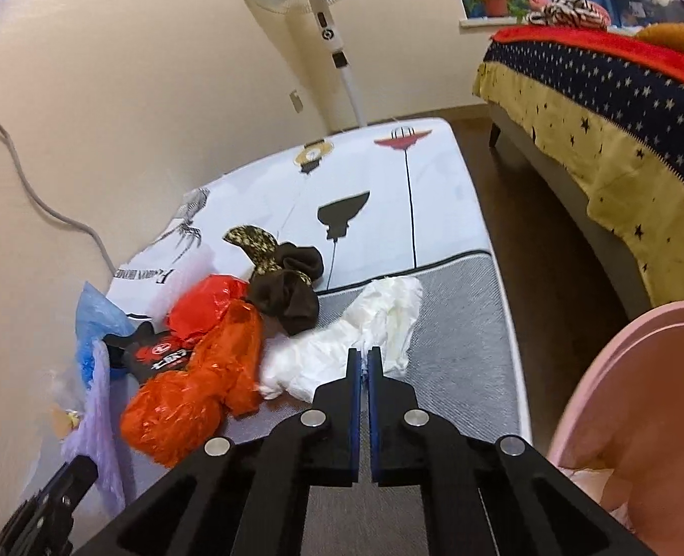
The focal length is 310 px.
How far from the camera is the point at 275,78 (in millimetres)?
925

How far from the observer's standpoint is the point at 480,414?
0.12 m

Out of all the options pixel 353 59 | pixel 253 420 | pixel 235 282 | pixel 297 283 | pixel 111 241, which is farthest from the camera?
pixel 353 59

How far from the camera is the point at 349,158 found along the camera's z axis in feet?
1.23

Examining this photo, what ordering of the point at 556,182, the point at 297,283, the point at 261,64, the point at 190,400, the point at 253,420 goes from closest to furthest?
the point at 190,400
the point at 253,420
the point at 297,283
the point at 556,182
the point at 261,64

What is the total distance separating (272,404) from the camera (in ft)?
0.55

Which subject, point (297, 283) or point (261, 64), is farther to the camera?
point (261, 64)

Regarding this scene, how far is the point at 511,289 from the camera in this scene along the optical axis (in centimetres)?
59.9

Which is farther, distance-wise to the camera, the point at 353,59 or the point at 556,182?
the point at 353,59

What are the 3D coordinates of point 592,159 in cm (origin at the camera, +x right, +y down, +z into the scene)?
(35.3, -17.4, 30.8)

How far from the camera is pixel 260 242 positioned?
0.23m

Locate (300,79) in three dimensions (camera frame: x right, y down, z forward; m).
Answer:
(-0.191, -0.851, 1.122)

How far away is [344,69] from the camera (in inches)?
39.24

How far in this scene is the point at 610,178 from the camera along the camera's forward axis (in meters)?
0.26

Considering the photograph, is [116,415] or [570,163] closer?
[116,415]

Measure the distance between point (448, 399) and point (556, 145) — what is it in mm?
529

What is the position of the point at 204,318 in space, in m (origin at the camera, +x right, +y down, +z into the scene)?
(-0.103, 0.030, 0.214)

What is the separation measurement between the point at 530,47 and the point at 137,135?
0.76 meters

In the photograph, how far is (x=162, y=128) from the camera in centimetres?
47.0

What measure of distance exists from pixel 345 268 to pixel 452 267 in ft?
0.26

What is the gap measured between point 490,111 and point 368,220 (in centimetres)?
90.6

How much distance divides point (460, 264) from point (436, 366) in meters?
0.07
